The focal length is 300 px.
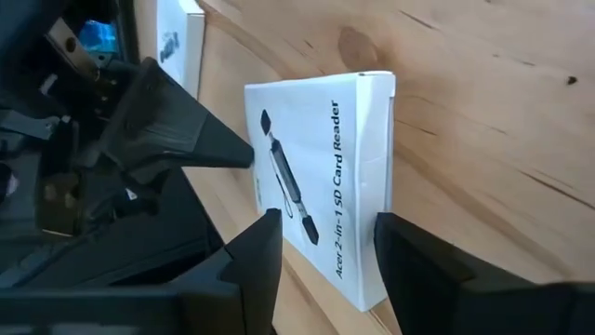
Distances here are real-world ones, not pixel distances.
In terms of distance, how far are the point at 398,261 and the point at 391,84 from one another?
57 mm

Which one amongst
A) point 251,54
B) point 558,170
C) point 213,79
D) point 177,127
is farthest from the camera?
point 213,79

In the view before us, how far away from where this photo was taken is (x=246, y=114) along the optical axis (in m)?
0.204

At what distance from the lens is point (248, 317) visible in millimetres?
64

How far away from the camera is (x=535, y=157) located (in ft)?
0.281

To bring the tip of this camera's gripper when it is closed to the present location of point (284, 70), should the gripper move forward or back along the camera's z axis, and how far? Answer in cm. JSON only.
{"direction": "forward", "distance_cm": 6.7}

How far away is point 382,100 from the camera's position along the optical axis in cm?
10.1

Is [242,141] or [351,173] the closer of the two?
[351,173]

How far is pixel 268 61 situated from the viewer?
0.616ft

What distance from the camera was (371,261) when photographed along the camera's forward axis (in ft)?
0.385

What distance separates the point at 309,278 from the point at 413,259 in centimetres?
14.3

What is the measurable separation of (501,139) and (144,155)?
0.174 metres

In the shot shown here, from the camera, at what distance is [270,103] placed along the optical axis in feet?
0.518

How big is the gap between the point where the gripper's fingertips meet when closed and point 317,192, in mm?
25

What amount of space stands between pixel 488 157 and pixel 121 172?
188 mm

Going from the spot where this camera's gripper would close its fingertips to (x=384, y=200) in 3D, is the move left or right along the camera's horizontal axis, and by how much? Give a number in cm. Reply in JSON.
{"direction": "right", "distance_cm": 2.0}

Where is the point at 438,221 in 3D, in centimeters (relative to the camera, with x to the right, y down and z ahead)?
(5.3, 2.1, 11.6)

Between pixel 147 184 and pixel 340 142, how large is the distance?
0.503 ft

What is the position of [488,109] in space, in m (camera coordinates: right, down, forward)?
(0.058, -0.018, 0.093)

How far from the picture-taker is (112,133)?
16.4 centimetres

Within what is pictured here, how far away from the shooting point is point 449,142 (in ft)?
0.345

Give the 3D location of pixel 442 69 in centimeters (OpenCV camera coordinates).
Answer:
(4.8, -3.4, 10.1)

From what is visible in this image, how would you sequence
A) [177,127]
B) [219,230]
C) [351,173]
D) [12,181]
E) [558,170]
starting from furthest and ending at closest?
1. [219,230]
2. [177,127]
3. [12,181]
4. [351,173]
5. [558,170]

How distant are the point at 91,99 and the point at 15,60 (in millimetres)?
40

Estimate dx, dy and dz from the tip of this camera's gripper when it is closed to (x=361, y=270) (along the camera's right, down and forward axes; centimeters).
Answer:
(1.2, 2.1, 0.8)

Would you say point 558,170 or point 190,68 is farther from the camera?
point 190,68
